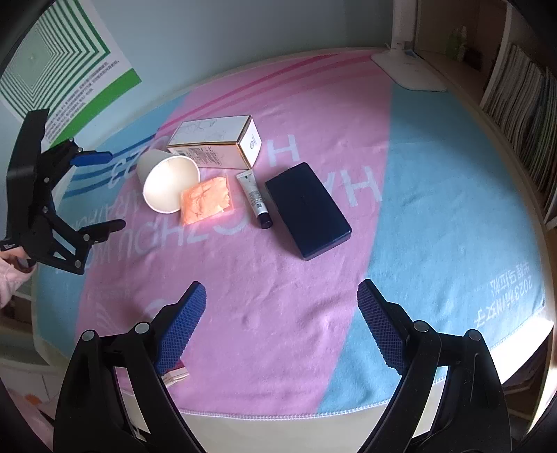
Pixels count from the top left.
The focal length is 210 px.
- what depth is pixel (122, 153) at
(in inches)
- Somewhere near 13.5 inches.
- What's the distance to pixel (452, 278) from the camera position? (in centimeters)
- 15.5 centimeters from the camera.
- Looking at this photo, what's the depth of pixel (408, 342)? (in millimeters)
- Maybe 62 millimeters.
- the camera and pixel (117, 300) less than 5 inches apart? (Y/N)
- N
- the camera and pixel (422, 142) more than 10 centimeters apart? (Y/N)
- Y
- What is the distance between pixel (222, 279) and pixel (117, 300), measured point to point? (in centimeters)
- 17.7 centimeters
